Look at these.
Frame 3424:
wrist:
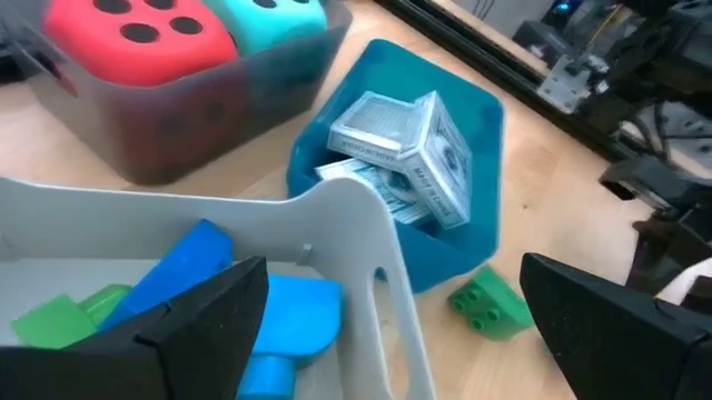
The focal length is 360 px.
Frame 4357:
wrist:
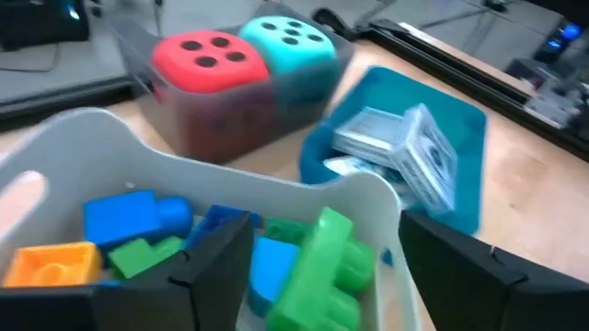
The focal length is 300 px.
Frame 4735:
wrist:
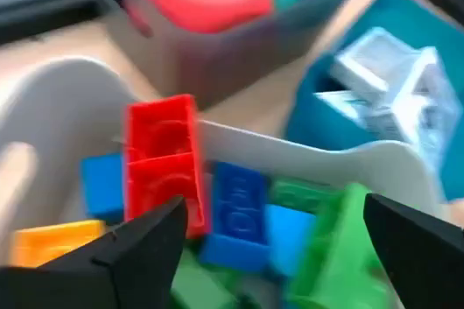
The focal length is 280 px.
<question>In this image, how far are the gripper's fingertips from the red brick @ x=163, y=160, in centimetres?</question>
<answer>My estimate: 5.3 centimeters.</answer>
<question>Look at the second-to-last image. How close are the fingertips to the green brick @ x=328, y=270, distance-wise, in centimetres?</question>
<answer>5.0 centimeters, roughly.</answer>
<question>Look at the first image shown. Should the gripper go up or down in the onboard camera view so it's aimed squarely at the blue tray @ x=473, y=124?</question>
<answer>Up in the wrist-cam view.</answer>
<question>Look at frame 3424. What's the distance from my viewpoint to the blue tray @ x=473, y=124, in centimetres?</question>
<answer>Roughly 31.9 centimeters.</answer>
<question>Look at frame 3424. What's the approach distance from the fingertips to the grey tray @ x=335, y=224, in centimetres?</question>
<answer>That'd be 7.8 centimeters.</answer>
